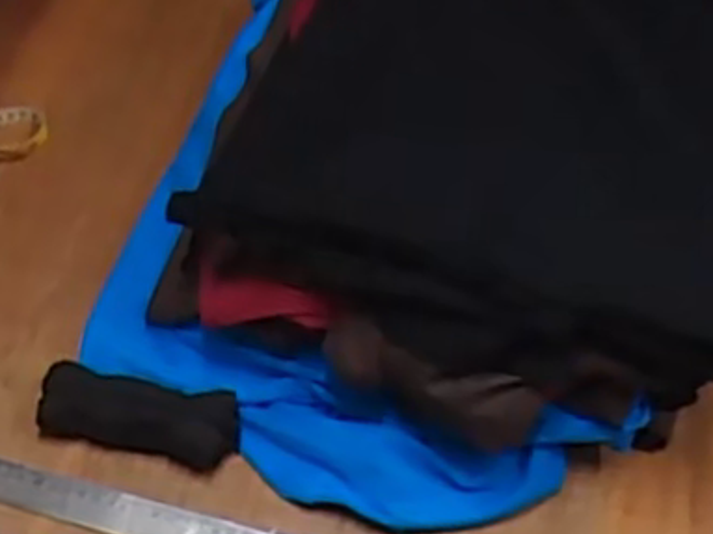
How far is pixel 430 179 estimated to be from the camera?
1004 millimetres

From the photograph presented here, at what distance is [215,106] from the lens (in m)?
0.922

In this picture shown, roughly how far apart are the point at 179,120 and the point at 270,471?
358mm

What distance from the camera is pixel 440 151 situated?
1.007 metres

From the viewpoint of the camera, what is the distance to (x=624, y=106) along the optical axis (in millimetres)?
1042

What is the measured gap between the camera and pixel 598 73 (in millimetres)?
1034

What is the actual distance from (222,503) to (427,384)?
158mm

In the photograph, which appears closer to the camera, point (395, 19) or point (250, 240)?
point (250, 240)

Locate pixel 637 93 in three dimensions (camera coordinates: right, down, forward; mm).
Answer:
(246, -152, 1040)

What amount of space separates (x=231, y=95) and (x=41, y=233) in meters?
0.180

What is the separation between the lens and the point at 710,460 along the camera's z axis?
0.804m

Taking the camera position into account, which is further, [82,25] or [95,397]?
[82,25]

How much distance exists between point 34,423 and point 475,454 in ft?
0.937

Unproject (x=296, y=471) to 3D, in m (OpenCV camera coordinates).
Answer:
(-0.038, 0.130, 0.767)

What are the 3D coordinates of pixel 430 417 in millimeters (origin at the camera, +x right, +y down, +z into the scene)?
(46, 92, 740)

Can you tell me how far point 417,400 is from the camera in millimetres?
729

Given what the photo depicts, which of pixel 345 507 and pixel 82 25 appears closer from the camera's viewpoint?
pixel 345 507

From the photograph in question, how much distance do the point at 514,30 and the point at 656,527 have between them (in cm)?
44.1

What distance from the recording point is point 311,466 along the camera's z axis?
766mm

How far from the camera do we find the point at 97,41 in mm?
1005

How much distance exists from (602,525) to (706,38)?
0.464 meters
